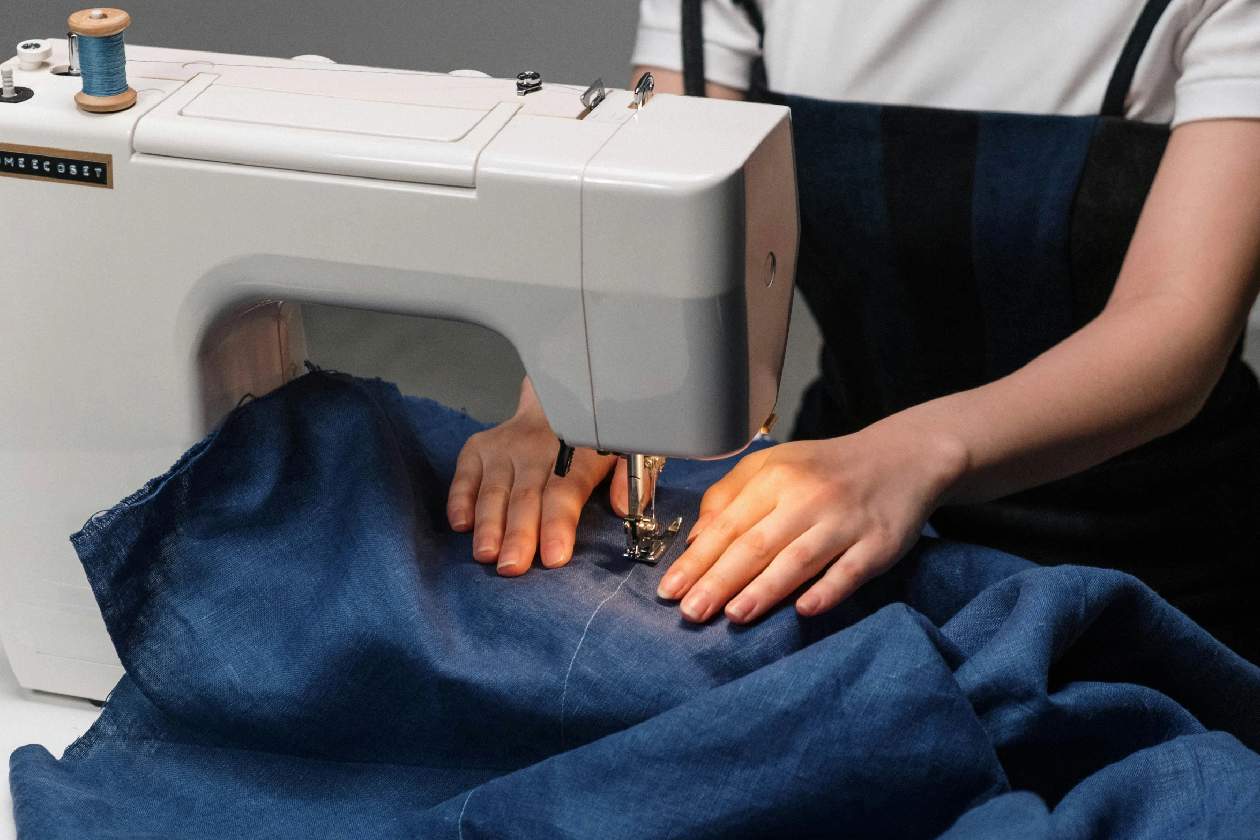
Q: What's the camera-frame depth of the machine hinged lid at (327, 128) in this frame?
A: approx. 0.906 meters
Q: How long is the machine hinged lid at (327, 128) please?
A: approx. 0.170 meters
